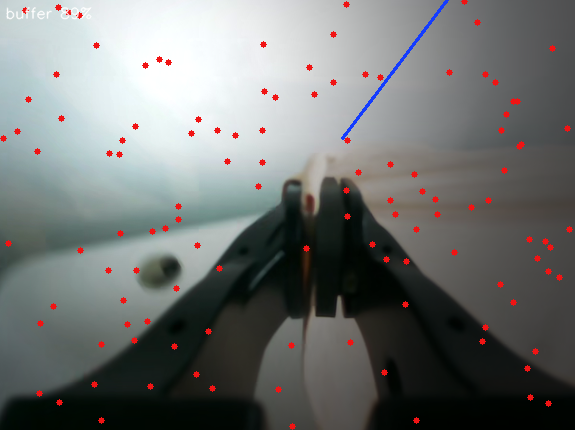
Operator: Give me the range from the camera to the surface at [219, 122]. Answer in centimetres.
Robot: 50.1 centimetres
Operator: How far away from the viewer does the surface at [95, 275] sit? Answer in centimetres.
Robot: 52.2 centimetres
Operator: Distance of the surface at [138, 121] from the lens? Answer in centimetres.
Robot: 47.7 centimetres
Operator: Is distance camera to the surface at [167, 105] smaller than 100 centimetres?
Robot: yes
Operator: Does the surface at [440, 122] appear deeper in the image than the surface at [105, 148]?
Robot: yes
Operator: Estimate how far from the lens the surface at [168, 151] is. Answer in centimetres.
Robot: 51.4 centimetres
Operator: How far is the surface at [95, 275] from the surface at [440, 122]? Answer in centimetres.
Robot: 63.0 centimetres
